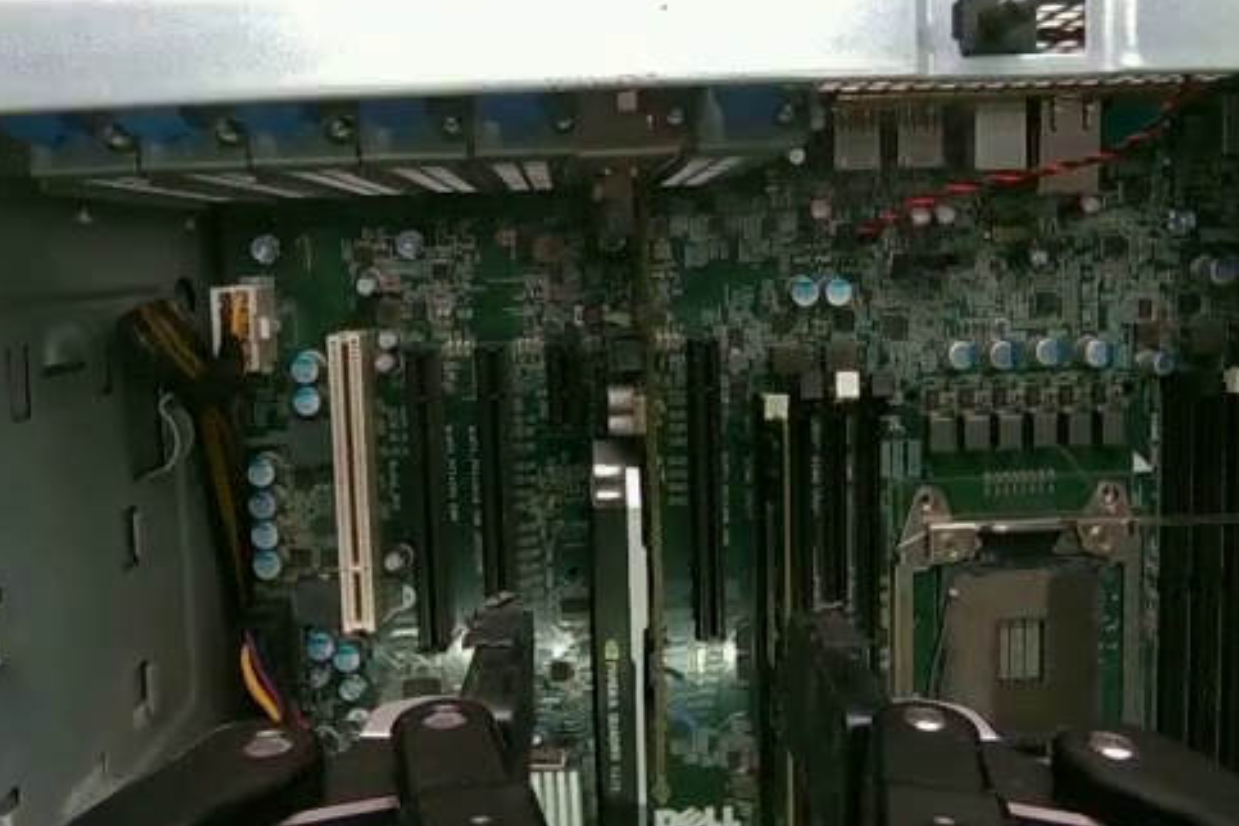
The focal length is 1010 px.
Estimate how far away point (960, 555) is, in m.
0.297
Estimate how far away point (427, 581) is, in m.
0.296
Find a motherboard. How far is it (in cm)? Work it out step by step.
Position in the image: (791, 383)
Endpoints: (252, 575), (1172, 447)
Apparent size = √((1172 - 252)² + (575 - 447)²) = 929 px
True size ≈ 27.5 cm
Distance = focal length × true size / apparent size = 1010 × 27.5 / 929 = 29.9 cm
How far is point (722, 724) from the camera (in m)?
0.304
